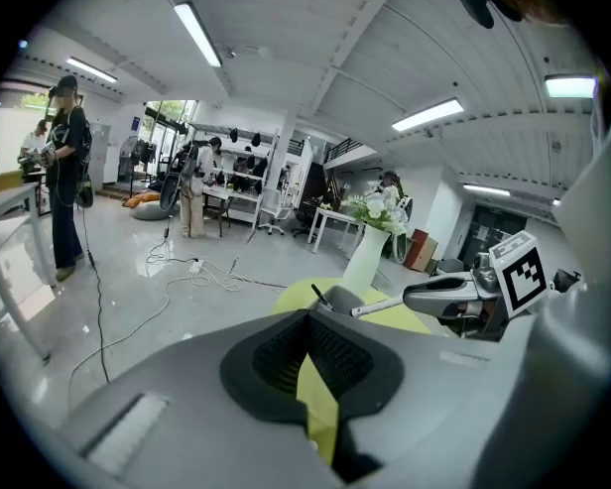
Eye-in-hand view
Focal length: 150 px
pixel (400, 281) depth estimate ... 8.1 feet.
direct distance pixel (269, 255)–pixel (221, 297) ... 3.3 feet.
farther one between pixel (234, 226) and pixel (221, 297) ... Pixel (234, 226).
camera range to pixel (269, 255) ... 6.7 feet.
pixel (316, 202) depth ... 11.5 feet.
distance from camera to pixel (182, 230) ... 5.7 feet.
range to pixel (258, 171) ... 8.3 feet.
Euclidean distance pixel (258, 171) to pixel (234, 226) ... 3.7 feet.
